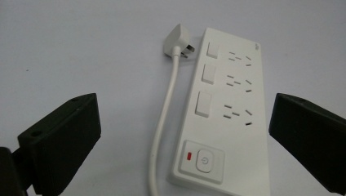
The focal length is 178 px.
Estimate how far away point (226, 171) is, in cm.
15.4
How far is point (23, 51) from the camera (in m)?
0.211
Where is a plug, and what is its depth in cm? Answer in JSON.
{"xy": [175, 40], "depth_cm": 22.8}
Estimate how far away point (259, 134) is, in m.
0.179
